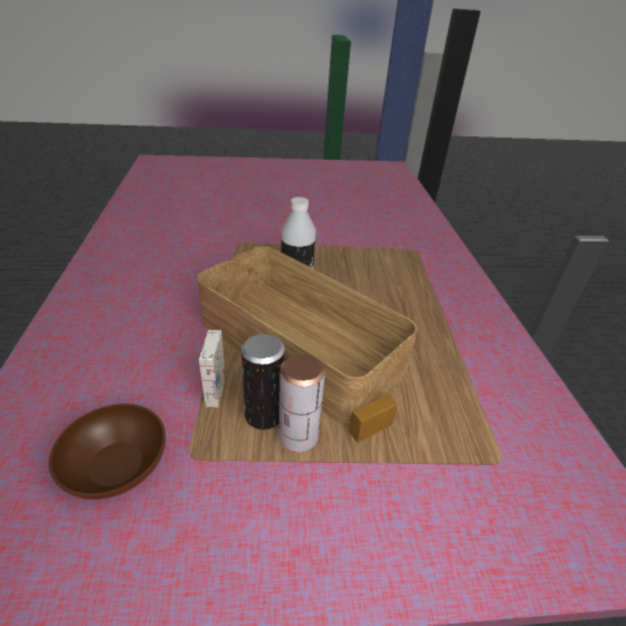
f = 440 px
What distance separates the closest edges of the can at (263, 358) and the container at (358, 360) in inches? 1.5 in
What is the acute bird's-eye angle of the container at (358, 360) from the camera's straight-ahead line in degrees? 51 deg
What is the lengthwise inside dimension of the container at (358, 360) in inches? 13.2 in
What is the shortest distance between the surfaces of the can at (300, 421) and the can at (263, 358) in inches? 0.3 in
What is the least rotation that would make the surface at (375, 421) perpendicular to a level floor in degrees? 1 deg
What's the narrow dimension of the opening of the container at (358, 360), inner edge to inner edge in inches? 6.2 in
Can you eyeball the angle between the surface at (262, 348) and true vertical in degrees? 90 deg
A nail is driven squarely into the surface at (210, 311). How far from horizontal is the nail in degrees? 0 deg
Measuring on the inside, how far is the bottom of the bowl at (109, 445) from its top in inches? 1.4 in
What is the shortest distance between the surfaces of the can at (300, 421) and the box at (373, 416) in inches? 1.7 in
